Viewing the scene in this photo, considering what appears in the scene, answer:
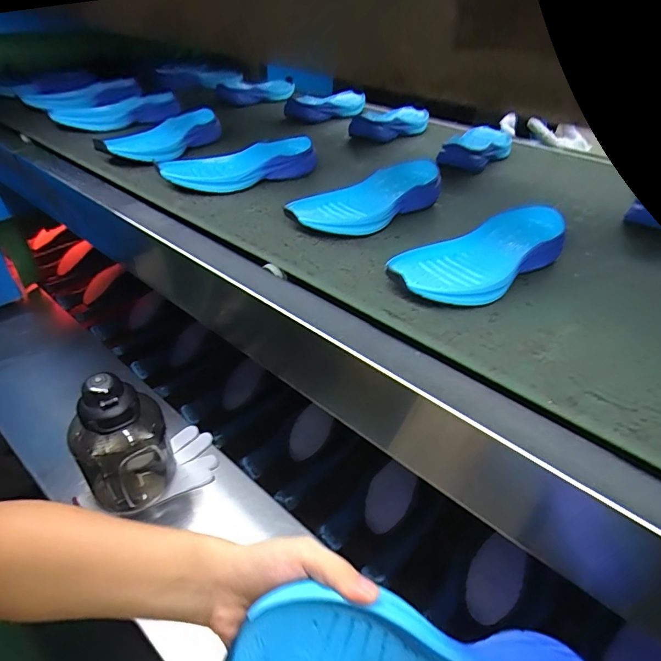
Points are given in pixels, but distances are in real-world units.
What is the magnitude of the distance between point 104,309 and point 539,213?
3.604ft

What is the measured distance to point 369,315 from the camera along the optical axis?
416 millimetres

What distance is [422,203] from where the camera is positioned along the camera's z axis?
60.3cm

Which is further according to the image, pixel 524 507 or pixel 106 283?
pixel 106 283

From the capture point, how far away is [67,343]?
980mm

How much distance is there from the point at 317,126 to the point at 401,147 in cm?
19.3

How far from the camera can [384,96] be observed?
1.161 m

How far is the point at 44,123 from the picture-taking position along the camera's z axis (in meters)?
0.770

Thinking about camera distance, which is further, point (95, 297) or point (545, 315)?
point (95, 297)

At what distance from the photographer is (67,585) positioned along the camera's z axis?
276 mm

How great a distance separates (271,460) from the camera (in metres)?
0.817

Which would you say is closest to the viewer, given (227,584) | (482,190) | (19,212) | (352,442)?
(227,584)

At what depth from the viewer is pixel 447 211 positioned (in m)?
0.629

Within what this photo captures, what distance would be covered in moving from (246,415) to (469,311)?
0.598 metres

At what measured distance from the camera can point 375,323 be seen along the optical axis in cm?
40.4

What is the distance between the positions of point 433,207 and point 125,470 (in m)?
0.623

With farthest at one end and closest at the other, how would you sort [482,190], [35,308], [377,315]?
1. [35,308]
2. [482,190]
3. [377,315]

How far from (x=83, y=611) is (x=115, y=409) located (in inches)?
12.74

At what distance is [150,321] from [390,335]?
0.837m

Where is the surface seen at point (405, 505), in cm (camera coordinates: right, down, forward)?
(12.7, 29.4, 71.4)

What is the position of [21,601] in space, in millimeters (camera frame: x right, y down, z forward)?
(-204, 179, 280)

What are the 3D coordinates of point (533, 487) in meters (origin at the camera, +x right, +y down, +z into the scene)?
(0.282, 0.219, 0.590)

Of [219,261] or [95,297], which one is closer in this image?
[219,261]
